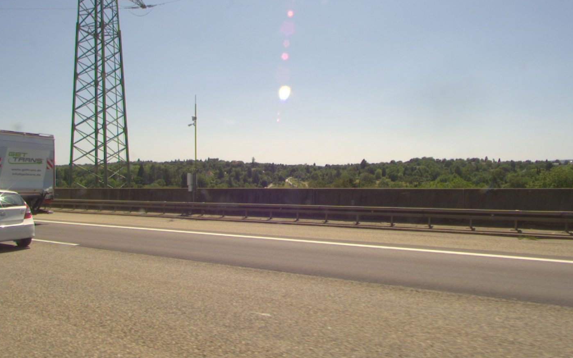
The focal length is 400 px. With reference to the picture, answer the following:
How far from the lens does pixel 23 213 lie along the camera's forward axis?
952 cm

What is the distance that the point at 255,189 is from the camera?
1936 centimetres

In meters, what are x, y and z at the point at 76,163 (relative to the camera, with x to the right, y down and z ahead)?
(-32.32, -2.22, 60.28)

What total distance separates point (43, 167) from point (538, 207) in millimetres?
18842

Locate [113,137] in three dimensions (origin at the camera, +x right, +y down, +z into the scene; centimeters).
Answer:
(-2852, -657, 6525)

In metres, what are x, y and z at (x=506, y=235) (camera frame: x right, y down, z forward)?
(6.79, 1.70, 12.83)

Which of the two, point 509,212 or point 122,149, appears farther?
point 122,149

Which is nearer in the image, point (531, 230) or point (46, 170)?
point (531, 230)

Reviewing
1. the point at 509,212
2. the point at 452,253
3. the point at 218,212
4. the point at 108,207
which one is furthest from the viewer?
the point at 108,207

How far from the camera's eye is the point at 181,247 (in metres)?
10.1

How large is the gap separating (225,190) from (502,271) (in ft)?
47.5

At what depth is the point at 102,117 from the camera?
65683 millimetres

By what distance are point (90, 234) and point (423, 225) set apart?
11588mm

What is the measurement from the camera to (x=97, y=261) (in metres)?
8.08

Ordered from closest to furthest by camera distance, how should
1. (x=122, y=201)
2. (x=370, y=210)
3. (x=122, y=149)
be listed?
(x=370, y=210), (x=122, y=201), (x=122, y=149)

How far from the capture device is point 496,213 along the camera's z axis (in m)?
13.4

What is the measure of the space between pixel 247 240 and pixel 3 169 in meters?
10.6

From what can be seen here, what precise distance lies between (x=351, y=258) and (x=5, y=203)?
8226 mm

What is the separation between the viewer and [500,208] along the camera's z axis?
14.4m

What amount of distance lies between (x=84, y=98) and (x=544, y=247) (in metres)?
63.8

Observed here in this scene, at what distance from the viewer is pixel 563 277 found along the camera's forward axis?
23.4 feet

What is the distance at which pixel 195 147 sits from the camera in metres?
20.7

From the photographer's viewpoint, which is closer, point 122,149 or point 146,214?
point 146,214
